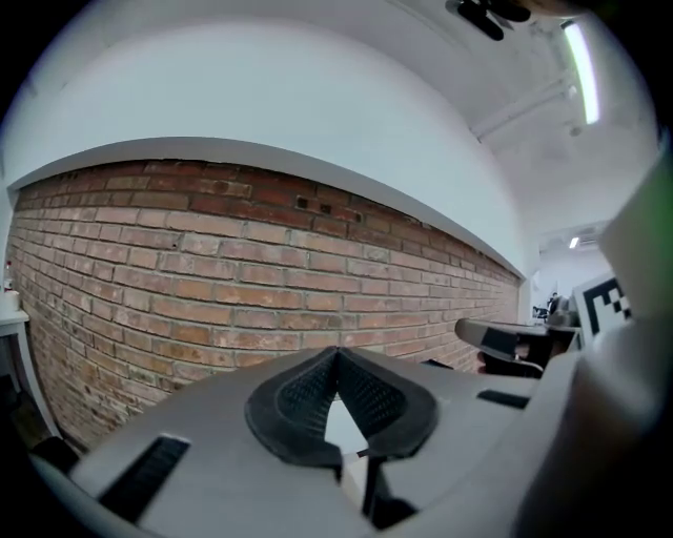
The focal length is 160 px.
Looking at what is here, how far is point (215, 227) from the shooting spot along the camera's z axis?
14.49 inches

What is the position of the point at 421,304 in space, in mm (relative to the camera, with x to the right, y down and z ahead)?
(367, 145, 628)

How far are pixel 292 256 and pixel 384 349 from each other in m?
0.46

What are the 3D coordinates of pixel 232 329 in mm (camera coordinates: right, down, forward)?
(-272, 156, 365)

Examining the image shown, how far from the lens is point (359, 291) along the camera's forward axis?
1.691 ft

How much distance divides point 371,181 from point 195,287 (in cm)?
56.1

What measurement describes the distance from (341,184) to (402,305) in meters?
0.48

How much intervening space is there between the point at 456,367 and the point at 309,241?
109.8cm

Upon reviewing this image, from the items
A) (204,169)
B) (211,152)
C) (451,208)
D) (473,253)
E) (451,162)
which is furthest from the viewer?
(473,253)

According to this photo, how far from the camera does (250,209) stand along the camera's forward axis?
0.41 meters

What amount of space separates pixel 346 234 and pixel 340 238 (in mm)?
27

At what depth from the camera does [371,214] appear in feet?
1.84

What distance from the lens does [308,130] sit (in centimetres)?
32.6

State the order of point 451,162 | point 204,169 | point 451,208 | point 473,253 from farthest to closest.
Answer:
point 473,253 → point 451,162 → point 451,208 → point 204,169

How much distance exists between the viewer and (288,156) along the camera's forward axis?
33.2 cm

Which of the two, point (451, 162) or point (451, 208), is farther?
point (451, 162)

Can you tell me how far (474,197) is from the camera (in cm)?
67.8

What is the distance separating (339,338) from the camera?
475 mm

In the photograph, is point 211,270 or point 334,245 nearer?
point 211,270

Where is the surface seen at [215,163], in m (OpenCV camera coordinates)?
(-0.376, -0.335, 0.368)

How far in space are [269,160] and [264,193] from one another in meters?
0.11

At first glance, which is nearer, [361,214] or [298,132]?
[298,132]

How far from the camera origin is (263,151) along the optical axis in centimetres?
31.5
